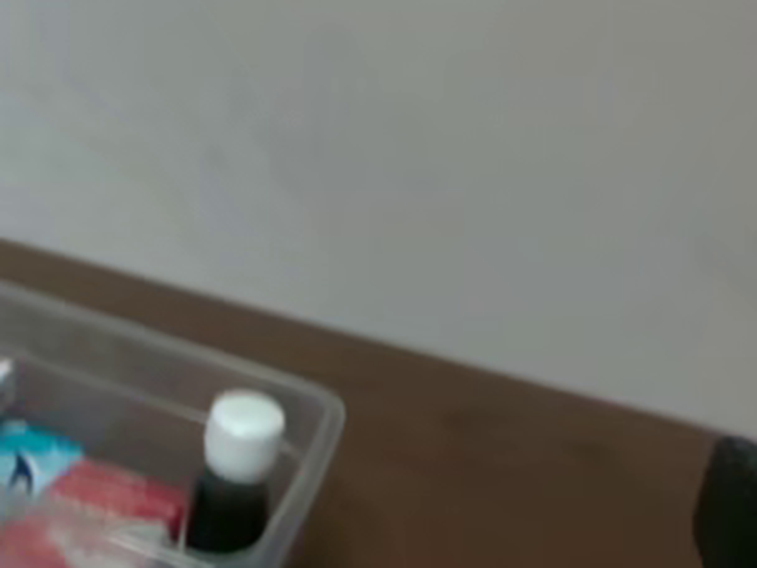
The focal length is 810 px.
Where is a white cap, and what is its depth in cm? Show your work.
Location: (245, 427)
Opposite edges: (244, 392), (244, 482)
Apparent size = 482 - 392 = 90 px
True size ≈ 3.3 cm
Depth = focal length × true size / apparent size = 810 × 3.3 / 90 = 29.7 cm
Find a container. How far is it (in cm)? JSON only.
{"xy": [118, 384], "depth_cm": 39.9}
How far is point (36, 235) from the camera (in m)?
0.71
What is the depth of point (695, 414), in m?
0.60
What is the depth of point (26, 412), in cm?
41.9
